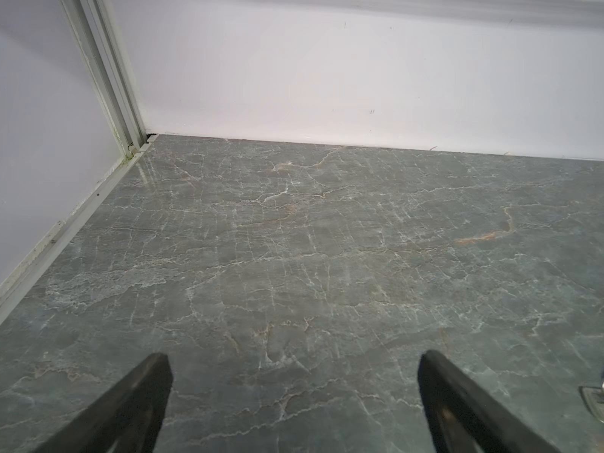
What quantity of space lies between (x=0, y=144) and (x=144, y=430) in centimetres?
30.8

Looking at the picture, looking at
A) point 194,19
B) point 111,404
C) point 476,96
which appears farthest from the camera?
point 476,96

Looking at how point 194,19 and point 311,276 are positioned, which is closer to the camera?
point 311,276

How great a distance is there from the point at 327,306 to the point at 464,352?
0.355ft

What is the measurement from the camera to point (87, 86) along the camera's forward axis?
325 mm

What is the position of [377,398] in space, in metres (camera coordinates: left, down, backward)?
(-0.051, 0.109, -0.177)

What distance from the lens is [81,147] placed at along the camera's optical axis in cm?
31.7

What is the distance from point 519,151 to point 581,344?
1.134 feet

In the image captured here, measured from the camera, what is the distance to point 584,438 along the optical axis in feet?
0.567

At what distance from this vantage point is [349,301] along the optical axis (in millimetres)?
225

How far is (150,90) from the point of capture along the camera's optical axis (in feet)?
1.258

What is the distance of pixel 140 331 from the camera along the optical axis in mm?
191

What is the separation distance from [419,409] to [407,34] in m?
0.411

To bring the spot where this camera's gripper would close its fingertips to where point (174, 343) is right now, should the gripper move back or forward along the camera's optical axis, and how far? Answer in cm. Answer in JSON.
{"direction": "forward", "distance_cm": 9.3}

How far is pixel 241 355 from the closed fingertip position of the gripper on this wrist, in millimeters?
107

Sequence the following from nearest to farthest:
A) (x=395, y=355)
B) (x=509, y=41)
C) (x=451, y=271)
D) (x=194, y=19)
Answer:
(x=395, y=355), (x=451, y=271), (x=194, y=19), (x=509, y=41)

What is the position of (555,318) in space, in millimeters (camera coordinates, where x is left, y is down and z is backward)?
(-218, 74, -232)

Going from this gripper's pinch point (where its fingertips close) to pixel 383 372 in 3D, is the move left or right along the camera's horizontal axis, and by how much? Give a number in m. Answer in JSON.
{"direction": "right", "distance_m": 0.064}

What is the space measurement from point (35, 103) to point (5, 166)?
75 millimetres

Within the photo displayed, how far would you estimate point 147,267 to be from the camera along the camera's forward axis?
0.756ft

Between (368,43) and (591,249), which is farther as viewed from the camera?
(368,43)

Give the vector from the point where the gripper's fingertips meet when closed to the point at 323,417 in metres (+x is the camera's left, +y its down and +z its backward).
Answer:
(-0.019, 0.065, -0.071)

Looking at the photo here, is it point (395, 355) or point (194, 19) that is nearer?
point (395, 355)

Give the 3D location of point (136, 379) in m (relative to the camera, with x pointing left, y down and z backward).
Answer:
(0.051, 0.044, -0.076)

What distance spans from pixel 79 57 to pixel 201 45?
0.155 meters

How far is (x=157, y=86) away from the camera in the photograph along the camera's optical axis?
0.380 metres

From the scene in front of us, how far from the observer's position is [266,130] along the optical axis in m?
0.425
